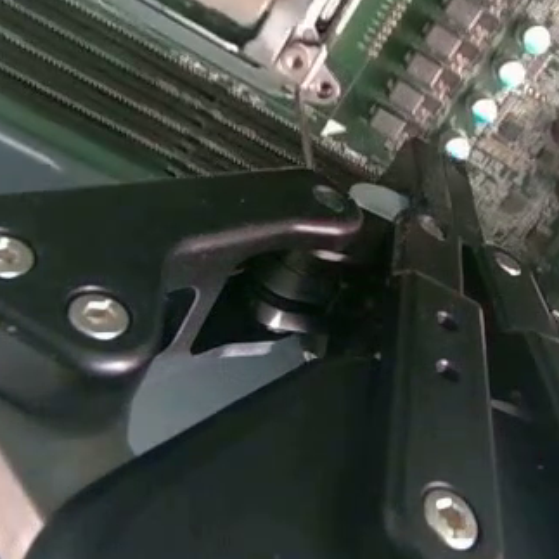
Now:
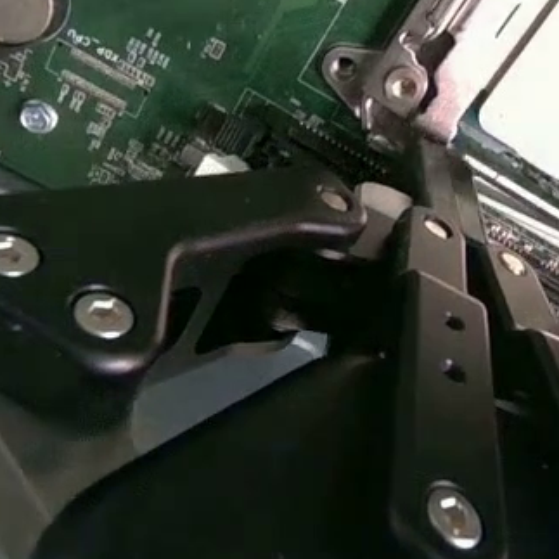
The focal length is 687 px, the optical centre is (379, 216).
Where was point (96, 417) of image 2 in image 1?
on the gripper
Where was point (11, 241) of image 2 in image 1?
on the gripper
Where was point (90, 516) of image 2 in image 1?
on the gripper
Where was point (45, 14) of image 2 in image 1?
out of view
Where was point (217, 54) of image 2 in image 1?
out of view
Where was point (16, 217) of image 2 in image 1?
on the gripper
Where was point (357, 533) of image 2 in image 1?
on the gripper
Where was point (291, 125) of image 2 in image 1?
out of view
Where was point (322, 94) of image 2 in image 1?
out of view
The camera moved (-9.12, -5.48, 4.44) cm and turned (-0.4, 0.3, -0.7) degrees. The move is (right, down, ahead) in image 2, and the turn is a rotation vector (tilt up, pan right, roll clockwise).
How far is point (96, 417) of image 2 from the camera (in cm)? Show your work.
Same point in image 1: it moves with the camera, so can't triangulate
Depth ≈ 6.9 cm
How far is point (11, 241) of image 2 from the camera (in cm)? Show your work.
Same point in image 1: it moves with the camera, so can't triangulate
Depth ≈ 7.3 cm
